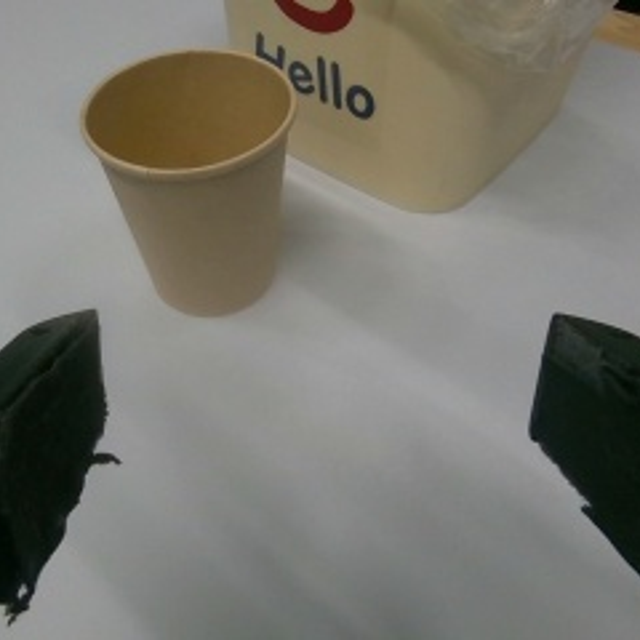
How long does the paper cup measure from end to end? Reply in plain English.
The longest side of the paper cup is approximately 3.7 inches.
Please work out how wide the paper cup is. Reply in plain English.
The paper cup measures 2.3 inches across.
